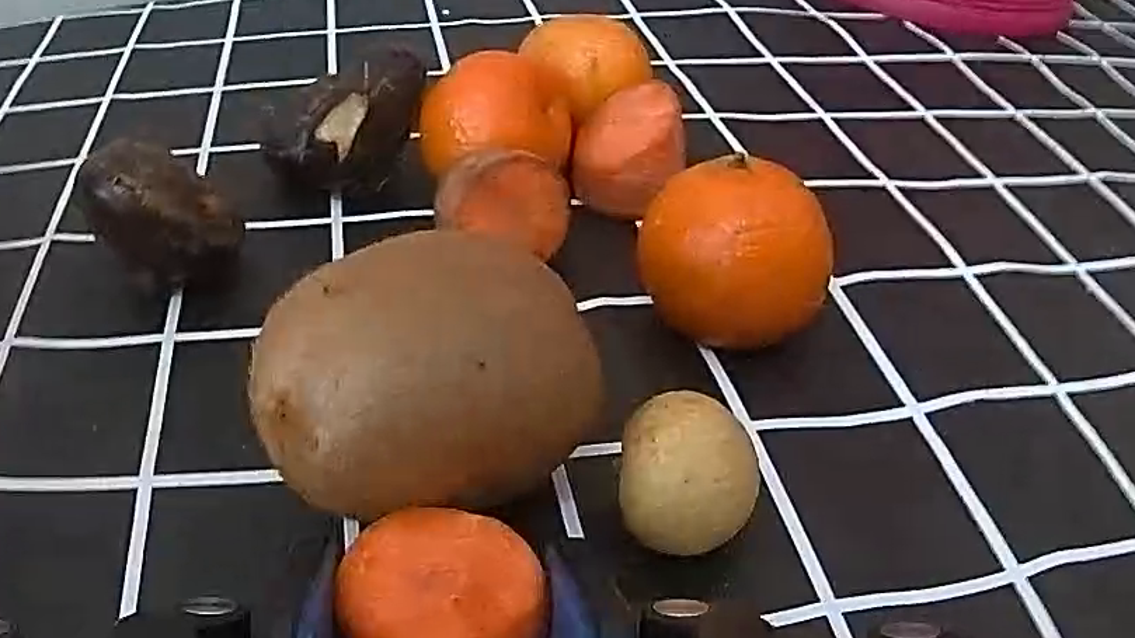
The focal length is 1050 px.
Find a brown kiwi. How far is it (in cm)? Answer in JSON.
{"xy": [425, 372], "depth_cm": 15.5}
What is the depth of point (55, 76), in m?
0.361
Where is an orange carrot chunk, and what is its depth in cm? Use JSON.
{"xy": [441, 623], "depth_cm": 13.1}
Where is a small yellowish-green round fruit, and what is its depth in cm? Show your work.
Location: (688, 473)
Edges: (689, 390), (689, 557)
Size in the image = 557 − 390 = 167 px
True size ≈ 2.8 cm
Depth = focal length × true size / size in the image = 1050 × 2.8 / 167 = 17.6 cm
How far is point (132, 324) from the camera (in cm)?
23.4
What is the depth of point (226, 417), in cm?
20.9
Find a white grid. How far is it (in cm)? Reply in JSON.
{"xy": [1078, 394], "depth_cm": 20.5}
